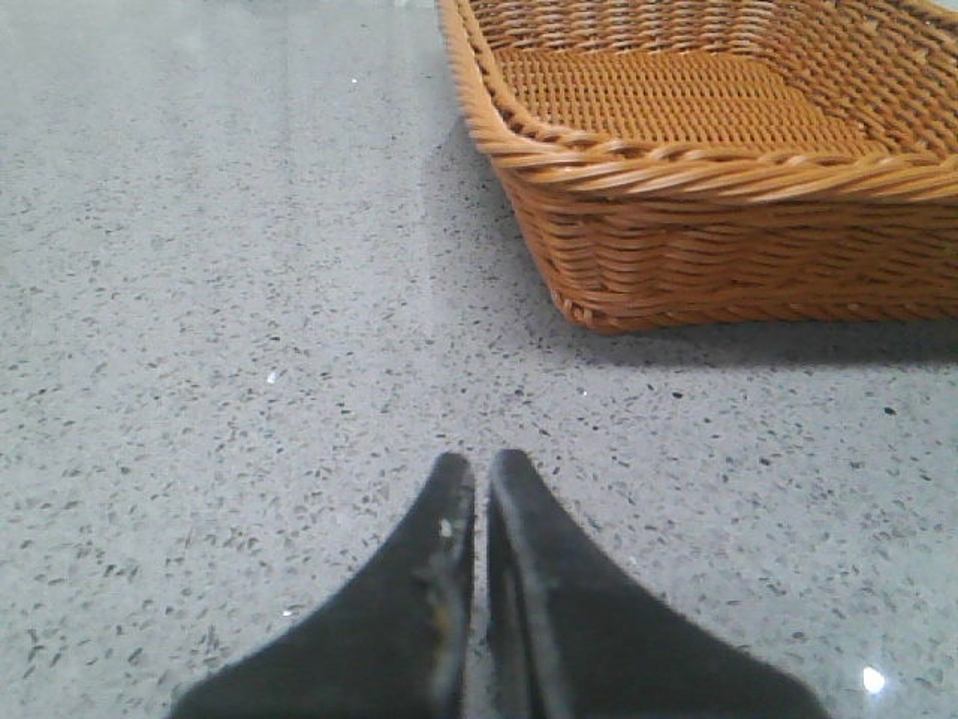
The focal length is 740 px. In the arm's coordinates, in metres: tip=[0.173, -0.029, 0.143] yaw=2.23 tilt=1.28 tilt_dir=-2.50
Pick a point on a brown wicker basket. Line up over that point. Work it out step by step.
Brown wicker basket: pixel (719, 180)
Where the gripper would land: (457, 667)
Error right in the image: about 0.054 m
Error up in the image: about 0.084 m
Image right, in the arm's axes = (cos(yaw), sin(yaw)) = (cos(2.23), sin(2.23)) = (-0.612, 0.790)
Image up, in the arm's axes = (-sin(yaw), cos(yaw)) = (-0.790, -0.612)
Move = error right * image right + error up * image up = 0.054 * (-0.612, 0.790) + 0.084 * (-0.790, -0.612) = (-0.099, -0.009) m
Goal = tip + move = (0.173, -0.029) + (-0.099, -0.009) = (0.074, -0.038) m
Distance to move = sqrt((-0.099)^2 + (-0.009)^2) = 0.099 m
Already lined up (within 0.02 m)? 0.099 >= 0.02, so no
